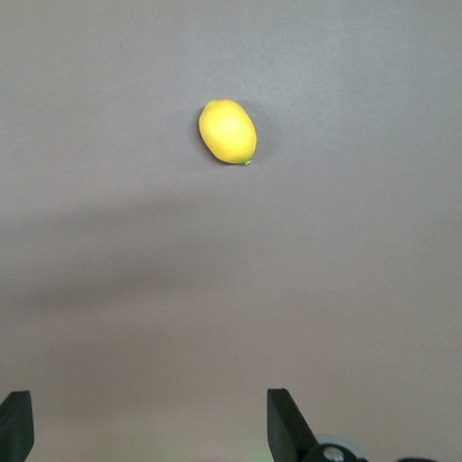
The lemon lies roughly 392 millimeters from the fingertips.
